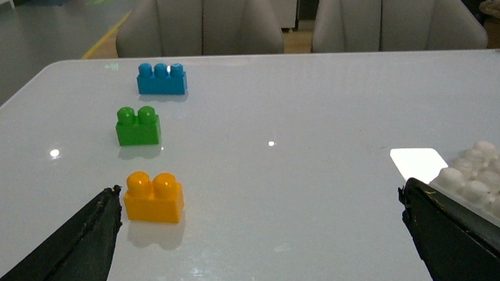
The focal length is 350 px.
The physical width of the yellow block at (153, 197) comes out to 6.9 centimeters.
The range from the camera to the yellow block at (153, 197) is 39.8 centimeters.
